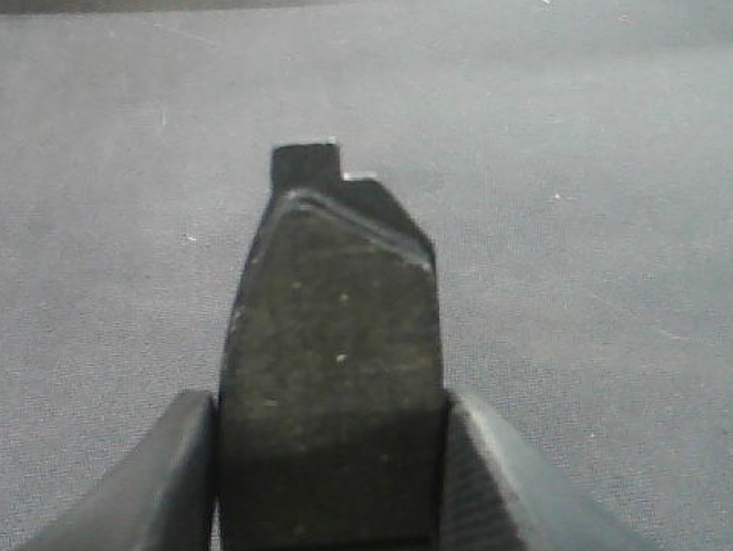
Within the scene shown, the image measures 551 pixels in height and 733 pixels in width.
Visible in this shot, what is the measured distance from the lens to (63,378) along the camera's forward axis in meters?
0.418

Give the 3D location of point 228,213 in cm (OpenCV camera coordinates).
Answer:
(-10.1, -4.5, 54.2)

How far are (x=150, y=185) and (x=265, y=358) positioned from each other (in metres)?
0.478

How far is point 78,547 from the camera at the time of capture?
73mm

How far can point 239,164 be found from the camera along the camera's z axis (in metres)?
0.592

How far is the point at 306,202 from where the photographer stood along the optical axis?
0.383 feet

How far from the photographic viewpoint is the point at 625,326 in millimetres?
468

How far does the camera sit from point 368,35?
79.2cm

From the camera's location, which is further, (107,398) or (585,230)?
(585,230)

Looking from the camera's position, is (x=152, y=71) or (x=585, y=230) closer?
(x=585, y=230)

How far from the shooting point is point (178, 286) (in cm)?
48.0

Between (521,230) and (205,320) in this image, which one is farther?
(521,230)

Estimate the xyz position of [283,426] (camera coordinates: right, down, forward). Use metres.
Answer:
(-0.013, 0.024, 0.119)

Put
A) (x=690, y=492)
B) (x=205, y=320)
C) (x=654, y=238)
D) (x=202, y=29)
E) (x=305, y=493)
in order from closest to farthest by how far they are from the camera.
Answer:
(x=305, y=493), (x=690, y=492), (x=205, y=320), (x=654, y=238), (x=202, y=29)

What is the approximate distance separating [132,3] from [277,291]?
827 mm

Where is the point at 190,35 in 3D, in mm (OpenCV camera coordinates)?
(-186, -253, 778)

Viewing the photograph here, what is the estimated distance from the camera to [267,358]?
0.386 ft

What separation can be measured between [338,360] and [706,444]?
34.8 centimetres

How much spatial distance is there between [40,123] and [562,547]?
648 millimetres

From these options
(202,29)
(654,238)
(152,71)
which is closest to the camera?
(654,238)

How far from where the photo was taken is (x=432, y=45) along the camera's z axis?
78.0cm

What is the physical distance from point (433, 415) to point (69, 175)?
519 millimetres

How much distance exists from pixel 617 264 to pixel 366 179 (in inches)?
16.70
